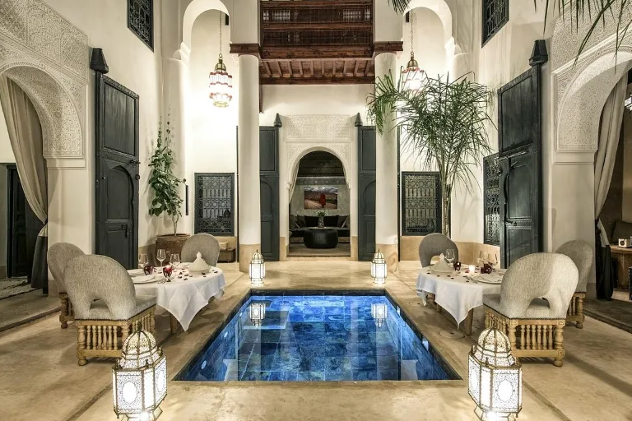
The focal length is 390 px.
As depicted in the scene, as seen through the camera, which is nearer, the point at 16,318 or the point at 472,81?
the point at 16,318

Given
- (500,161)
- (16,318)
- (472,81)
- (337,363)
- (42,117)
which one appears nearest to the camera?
(337,363)

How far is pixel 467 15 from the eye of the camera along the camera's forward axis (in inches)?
300

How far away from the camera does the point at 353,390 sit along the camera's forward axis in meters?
2.61

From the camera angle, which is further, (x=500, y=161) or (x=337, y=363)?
(x=500, y=161)

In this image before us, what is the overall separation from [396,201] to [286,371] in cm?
482

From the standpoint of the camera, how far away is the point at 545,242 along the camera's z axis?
5.16m

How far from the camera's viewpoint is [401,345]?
3895 mm

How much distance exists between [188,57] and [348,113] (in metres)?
3.87

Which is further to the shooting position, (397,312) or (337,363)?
(397,312)

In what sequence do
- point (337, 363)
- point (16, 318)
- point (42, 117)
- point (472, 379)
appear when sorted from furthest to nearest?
point (42, 117)
point (16, 318)
point (337, 363)
point (472, 379)

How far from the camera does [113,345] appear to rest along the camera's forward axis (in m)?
3.18

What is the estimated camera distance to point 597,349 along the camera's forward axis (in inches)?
134

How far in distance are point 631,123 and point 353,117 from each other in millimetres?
5427

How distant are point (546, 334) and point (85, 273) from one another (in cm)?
378

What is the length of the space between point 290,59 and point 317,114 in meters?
1.88

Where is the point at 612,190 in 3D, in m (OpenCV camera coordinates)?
(5.19, -0.35, 6.72)

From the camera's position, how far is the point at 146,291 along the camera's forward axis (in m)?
3.61

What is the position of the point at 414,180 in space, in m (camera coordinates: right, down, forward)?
(2.41, -0.73, 9.45)

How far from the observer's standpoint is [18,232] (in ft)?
22.9

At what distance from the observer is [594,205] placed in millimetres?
5125

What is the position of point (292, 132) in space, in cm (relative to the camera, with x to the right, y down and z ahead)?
(-58, -191, 954)

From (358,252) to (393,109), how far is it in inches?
163
